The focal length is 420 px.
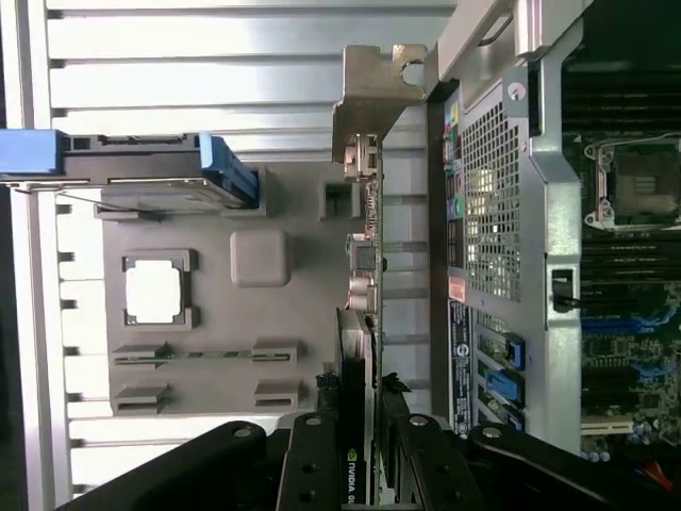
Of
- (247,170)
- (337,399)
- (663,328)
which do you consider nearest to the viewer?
(337,399)

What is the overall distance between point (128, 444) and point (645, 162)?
1.627 feet

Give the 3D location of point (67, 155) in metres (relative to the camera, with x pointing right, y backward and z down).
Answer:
(-0.128, -0.194, -0.049)

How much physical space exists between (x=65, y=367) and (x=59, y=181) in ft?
0.752

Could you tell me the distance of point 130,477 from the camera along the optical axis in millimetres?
82

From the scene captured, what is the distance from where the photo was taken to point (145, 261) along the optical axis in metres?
0.332

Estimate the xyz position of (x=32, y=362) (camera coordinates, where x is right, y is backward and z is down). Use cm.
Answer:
(-26.1, -35.2, 8.7)

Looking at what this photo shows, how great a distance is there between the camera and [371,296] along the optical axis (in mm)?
151

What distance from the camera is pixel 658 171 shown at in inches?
13.42

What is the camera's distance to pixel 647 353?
0.348 m

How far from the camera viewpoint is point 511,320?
23.0cm

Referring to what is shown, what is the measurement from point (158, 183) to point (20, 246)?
23.5 cm

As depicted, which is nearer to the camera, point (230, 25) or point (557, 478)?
point (557, 478)

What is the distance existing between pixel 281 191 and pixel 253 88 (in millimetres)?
90

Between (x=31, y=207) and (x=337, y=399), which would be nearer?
(x=337, y=399)

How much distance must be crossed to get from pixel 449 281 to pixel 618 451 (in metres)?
0.202

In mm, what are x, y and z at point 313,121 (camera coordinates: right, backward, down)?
(-22, -353, -117)

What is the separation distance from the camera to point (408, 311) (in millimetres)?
361

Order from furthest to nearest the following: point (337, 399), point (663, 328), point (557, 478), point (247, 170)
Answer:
point (663, 328) → point (247, 170) → point (337, 399) → point (557, 478)

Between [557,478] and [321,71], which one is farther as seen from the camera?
[321,71]

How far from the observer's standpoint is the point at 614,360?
0.348 m

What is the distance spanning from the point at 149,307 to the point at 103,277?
5.1 cm

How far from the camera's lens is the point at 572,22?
0.191 meters
